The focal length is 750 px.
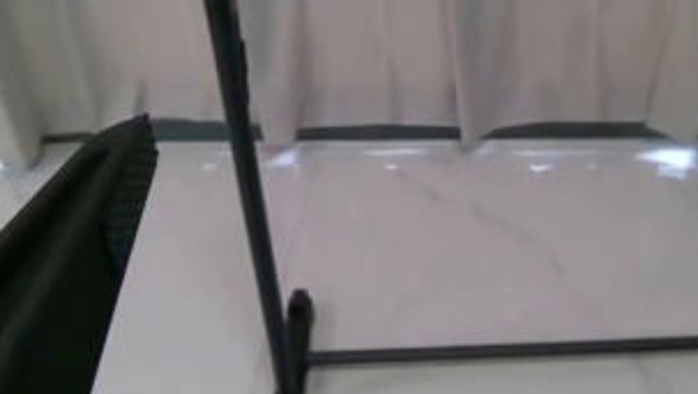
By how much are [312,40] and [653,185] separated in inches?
27.38

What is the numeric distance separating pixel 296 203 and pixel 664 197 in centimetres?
66.1

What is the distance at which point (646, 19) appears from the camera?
1.358 meters

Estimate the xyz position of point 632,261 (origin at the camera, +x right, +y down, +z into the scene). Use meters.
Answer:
(0.453, 0.103, 1.180)

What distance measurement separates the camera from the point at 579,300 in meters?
1.121

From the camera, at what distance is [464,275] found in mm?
1186

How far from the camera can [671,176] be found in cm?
136.4

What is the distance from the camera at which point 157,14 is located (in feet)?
4.767

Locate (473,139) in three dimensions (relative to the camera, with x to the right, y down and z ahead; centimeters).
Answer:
(24.7, -11.3, 145.7)

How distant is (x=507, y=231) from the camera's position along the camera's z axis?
4.172 ft

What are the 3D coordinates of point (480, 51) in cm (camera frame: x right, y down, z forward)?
(24.9, -27.2, 138.6)

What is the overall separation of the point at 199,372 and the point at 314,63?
2.197 feet

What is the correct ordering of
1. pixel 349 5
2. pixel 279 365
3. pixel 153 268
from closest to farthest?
pixel 279 365 < pixel 153 268 < pixel 349 5

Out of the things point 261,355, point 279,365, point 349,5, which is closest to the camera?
point 279,365

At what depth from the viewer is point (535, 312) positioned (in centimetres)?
110.6

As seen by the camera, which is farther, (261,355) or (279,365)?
(261,355)

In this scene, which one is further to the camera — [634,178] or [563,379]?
[634,178]

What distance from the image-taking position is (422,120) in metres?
1.508

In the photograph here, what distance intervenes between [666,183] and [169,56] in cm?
99.3

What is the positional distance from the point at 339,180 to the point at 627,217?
1.717 feet

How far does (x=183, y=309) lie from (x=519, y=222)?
0.575 metres

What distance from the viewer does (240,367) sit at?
3.466 feet
